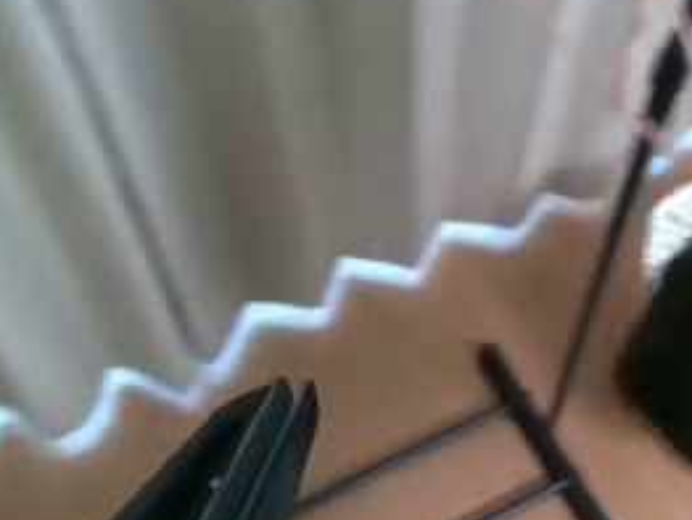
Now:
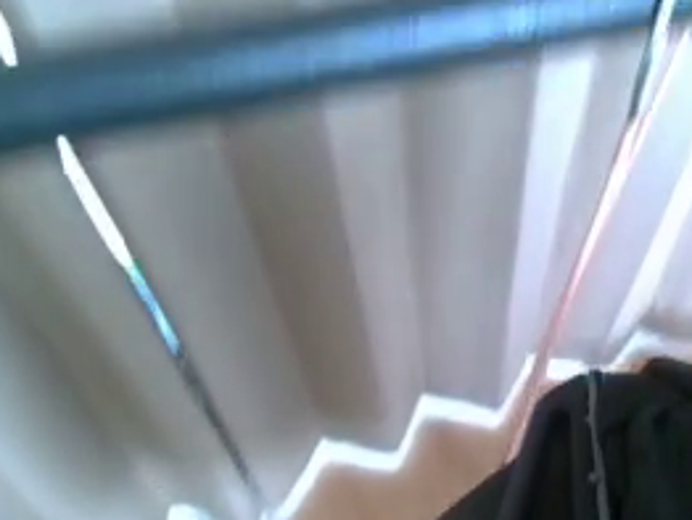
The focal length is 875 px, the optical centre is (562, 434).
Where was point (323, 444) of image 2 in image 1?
[252, 307]
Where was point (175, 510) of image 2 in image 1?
[111, 373]
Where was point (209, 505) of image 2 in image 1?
[148, 365]
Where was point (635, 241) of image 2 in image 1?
[532, 71]
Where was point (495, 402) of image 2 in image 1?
[410, 262]
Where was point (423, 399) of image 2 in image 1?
[343, 262]
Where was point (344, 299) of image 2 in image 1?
[265, 113]
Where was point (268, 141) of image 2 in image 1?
out of view
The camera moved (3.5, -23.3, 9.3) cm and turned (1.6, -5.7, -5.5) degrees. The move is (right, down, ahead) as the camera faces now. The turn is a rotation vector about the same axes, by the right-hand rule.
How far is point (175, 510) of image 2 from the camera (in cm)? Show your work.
In image 1: (111, 373)
Lens distortion: small
Without the rotation = (111, 373) rotated by (-1.6, 5.7, 5.5) degrees = (223, 363)
Shift in y = 363 − 510 = -147 px
Pixels from centre = 363 − 434 = -71 px
Depth = (focal length × move down − pixels from centre × move ahead) / shift = (875 × (-23.3) − (-71) × 9.3) / (-147) = (-20387.5 − (-660.3)) / (-147) = -19727.2 / (-147) = 134.2 cm
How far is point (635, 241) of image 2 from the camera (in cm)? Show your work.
In image 1: (532, 71)
Lens distortion: small
Without the rotation = (532, 71) rotated by (-1.6, 5.7, 5.5) degrees = (652, 101)
Shift in y = 101 − 241 = -140 px
Pixels from centre = 101 − 434 = -333 px
Depth = (focal length × move down − pixels from centre × move ahead) / shift = (875 × (-23.3) − (-333) × 9.3) / (-140) = (-20387.5 − (-3096.9)) / (-140) = -17290.6 / (-140) = 123.5 cm
